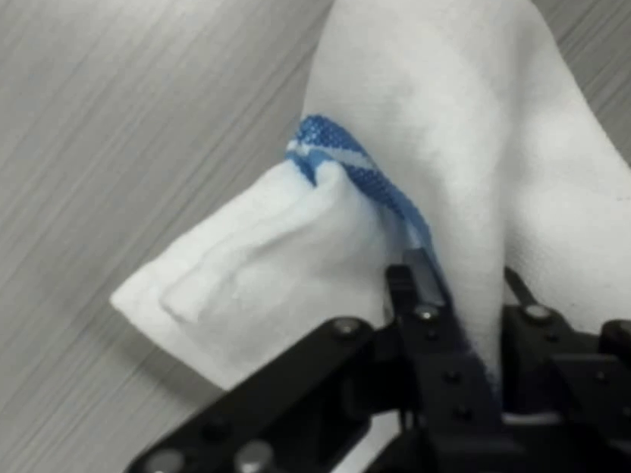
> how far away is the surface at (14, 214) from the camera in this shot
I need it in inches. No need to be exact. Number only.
7
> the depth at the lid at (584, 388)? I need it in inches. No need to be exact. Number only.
Lid not visible
